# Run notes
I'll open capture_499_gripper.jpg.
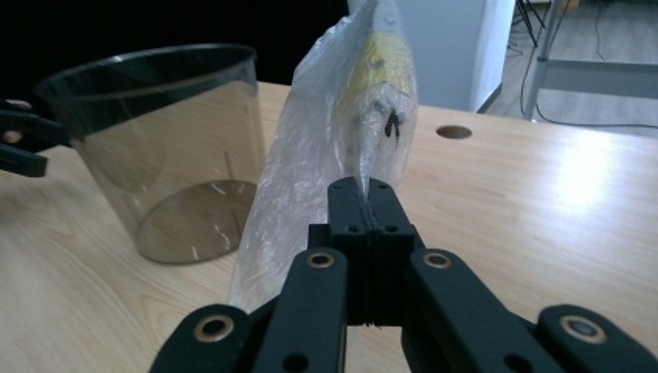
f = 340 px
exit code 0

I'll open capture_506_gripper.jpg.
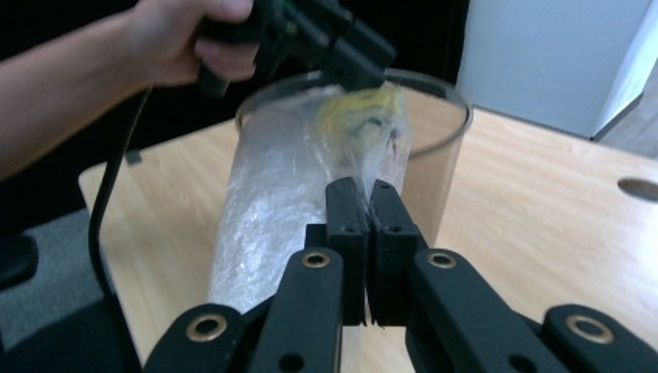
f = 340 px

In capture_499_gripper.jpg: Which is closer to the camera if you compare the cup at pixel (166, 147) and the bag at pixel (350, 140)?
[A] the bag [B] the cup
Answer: A
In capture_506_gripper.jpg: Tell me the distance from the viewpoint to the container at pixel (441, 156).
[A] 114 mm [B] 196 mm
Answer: B
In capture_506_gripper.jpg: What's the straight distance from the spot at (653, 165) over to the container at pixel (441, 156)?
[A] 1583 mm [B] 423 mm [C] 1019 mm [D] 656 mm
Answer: B
